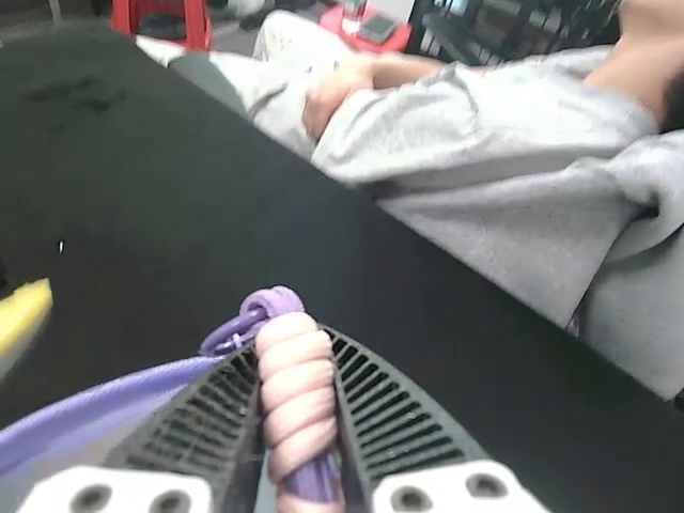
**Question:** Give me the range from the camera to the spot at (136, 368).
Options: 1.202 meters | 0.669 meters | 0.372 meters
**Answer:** 0.372 meters

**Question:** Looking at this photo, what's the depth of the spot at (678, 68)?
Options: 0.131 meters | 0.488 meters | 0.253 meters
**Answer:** 0.488 meters

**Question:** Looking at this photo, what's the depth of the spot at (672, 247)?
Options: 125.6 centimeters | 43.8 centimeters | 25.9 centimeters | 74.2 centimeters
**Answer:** 43.8 centimeters

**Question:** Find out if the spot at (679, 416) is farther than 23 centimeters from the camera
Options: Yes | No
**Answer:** Yes

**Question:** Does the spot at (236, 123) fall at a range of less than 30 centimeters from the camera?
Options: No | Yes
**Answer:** No

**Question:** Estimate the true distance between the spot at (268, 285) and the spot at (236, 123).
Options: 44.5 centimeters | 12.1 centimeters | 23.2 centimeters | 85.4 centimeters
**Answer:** 23.2 centimeters

